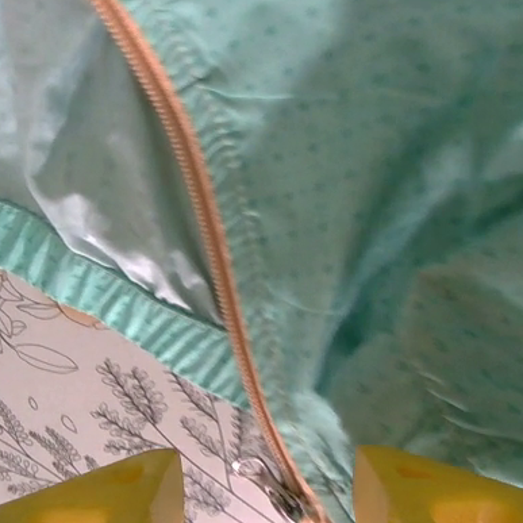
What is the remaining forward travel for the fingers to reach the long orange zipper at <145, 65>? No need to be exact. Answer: Approx. 5 cm.
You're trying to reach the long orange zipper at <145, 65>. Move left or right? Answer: Left.
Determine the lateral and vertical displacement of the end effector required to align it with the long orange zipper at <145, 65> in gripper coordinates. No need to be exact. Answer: 3 cm to the left, 6 cm up.
